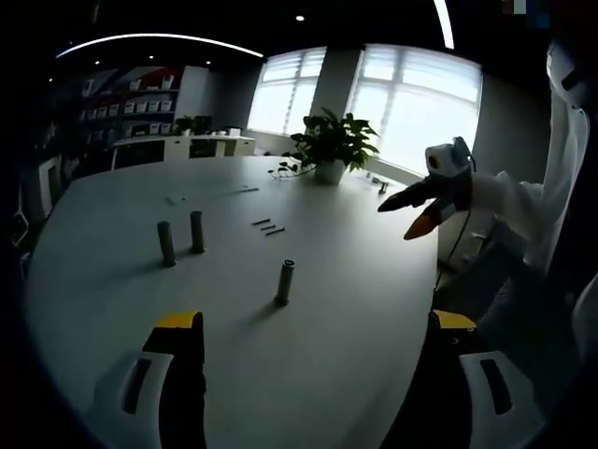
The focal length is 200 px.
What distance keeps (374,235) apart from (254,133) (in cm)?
416.6

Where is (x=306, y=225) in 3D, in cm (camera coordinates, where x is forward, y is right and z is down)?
(46.4, -1.2, -0.8)

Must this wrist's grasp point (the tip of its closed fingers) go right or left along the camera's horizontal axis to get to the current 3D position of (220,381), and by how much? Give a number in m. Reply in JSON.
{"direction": "left", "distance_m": 0.088}

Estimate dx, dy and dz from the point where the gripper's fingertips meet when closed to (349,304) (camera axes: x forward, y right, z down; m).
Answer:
(0.153, 0.052, 0.050)

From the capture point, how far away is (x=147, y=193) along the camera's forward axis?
0.42m

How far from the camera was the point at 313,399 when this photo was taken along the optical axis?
136mm

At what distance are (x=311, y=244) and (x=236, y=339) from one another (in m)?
0.25

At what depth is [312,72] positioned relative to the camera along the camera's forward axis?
8.910 ft

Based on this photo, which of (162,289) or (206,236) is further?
(206,236)

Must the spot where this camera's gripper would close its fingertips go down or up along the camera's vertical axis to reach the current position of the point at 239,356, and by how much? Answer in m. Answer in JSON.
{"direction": "down", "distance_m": 0.070}

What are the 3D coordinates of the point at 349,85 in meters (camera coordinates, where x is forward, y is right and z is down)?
(2.303, 0.561, -2.084)

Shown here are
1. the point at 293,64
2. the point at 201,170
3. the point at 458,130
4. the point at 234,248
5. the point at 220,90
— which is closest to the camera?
the point at 234,248

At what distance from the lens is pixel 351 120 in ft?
2.69

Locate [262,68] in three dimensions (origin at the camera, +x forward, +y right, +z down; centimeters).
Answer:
(336.6, -113.2, -368.4)

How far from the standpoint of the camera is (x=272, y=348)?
7.13 inches

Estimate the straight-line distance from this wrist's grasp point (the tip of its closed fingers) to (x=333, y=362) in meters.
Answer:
0.11

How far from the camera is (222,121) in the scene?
4.53 metres

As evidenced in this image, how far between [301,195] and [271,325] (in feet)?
1.67

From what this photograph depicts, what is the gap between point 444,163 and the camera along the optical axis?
0.25 meters

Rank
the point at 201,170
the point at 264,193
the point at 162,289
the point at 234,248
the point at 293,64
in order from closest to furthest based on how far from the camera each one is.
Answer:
the point at 162,289 < the point at 234,248 < the point at 264,193 < the point at 201,170 < the point at 293,64

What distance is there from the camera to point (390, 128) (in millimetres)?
2227

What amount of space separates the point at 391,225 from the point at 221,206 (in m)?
0.51

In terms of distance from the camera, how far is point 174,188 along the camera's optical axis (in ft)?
1.62

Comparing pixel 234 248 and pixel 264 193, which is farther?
pixel 264 193

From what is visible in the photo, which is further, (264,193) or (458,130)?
(458,130)

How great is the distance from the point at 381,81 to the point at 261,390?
3.11 meters

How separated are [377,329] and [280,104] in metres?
4.04
